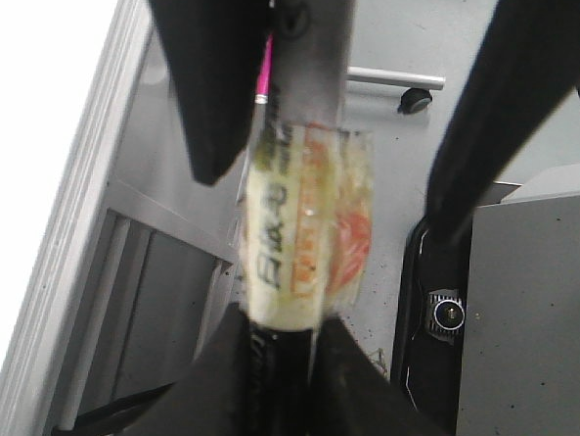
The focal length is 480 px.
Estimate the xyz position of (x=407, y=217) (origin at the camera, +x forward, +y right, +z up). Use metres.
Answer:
(1.012, 0.245, 0.002)

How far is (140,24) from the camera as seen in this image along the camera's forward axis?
0.769 ft

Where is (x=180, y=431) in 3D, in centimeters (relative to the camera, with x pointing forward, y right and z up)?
(6.7, -1.5, -2.9)

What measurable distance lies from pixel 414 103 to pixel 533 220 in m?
0.463

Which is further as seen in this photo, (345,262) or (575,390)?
(575,390)

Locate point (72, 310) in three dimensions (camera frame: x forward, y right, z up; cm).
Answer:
(22.0, -9.8, -4.2)

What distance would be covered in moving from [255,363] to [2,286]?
14.9 centimetres

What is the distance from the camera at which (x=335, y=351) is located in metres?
0.091

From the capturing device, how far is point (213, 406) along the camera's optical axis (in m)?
0.073

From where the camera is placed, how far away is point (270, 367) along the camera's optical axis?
0.315 ft

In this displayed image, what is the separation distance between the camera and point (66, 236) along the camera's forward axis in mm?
212

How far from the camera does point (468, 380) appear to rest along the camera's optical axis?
0.743 m

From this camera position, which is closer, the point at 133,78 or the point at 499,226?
the point at 133,78

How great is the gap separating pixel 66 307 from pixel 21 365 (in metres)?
0.028

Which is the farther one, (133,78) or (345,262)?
(133,78)

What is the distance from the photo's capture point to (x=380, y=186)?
103.3 cm

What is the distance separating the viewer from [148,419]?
0.070 metres

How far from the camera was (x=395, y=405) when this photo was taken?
7.5 centimetres

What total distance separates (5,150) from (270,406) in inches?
6.51

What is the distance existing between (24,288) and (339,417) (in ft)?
0.578

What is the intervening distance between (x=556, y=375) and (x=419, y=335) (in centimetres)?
30.9

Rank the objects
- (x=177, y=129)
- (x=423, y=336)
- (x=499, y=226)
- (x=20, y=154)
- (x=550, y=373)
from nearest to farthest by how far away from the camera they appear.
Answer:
(x=20, y=154) → (x=177, y=129) → (x=550, y=373) → (x=499, y=226) → (x=423, y=336)

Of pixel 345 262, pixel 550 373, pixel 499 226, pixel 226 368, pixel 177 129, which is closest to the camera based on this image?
pixel 226 368
